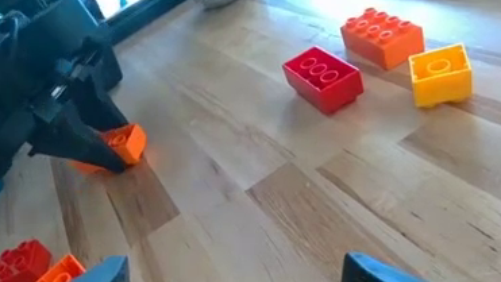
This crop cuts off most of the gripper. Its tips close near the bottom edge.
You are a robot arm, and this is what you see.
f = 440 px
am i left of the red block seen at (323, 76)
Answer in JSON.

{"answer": true}

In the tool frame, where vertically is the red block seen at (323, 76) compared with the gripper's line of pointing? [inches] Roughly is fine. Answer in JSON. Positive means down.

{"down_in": -1}

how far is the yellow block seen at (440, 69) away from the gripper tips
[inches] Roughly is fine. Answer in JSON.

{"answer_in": 9}

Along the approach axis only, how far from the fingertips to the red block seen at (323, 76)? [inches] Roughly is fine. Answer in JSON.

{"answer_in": 9}

